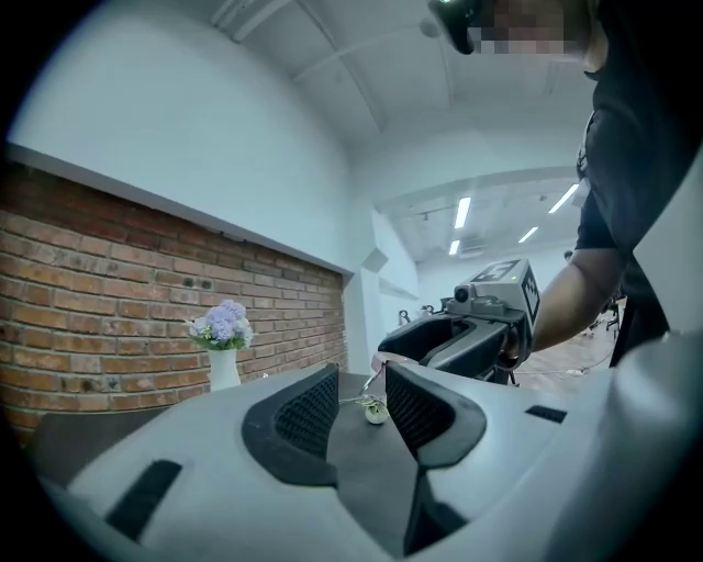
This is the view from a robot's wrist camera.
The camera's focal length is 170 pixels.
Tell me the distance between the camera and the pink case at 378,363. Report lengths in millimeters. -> 140
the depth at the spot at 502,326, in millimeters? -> 118
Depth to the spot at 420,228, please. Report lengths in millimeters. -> 3804
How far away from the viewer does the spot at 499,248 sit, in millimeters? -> 4310
